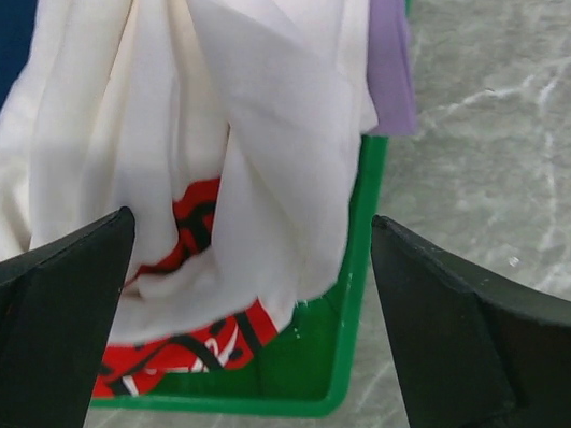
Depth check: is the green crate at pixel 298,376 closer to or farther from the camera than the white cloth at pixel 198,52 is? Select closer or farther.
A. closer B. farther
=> B
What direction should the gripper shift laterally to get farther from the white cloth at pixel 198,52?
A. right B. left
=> A
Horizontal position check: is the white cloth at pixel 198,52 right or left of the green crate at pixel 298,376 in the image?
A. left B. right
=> A
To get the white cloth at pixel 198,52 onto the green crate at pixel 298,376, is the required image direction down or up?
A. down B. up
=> A
